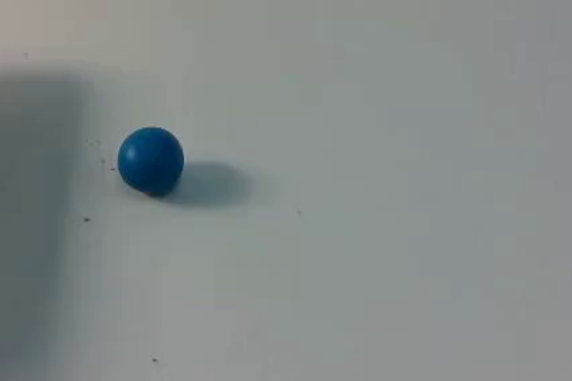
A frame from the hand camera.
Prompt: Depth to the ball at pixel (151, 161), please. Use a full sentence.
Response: The range from the camera to the ball at pixel (151, 161) is 0.499 meters.

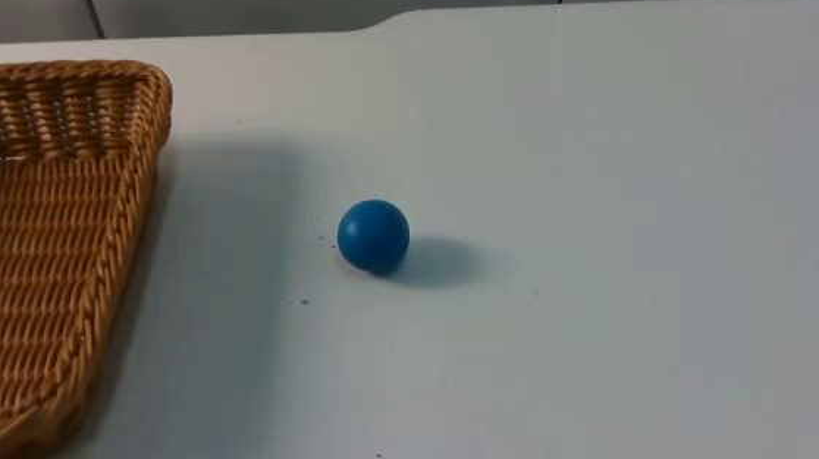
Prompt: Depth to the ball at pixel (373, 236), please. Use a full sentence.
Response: The range from the camera to the ball at pixel (373, 236) is 0.498 meters.

